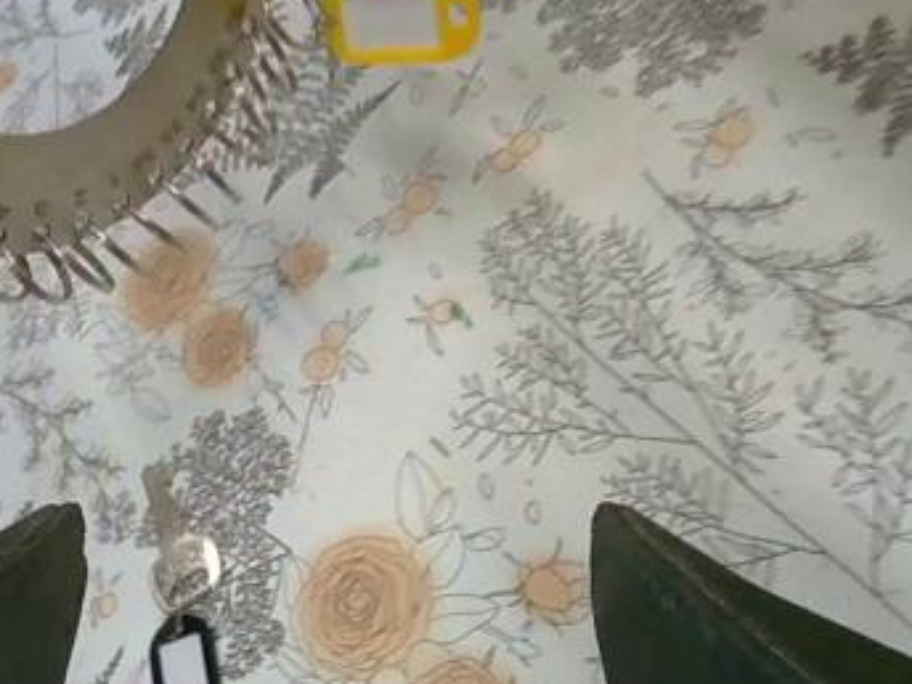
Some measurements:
Question: Gripper yanks the black tag at [186, 656] sideways, camera view: which way does it go, left or right?
Answer: Right.

Question: Is it false that the black tag at [186, 656] sits right of the photo's centre?
Answer: Yes.

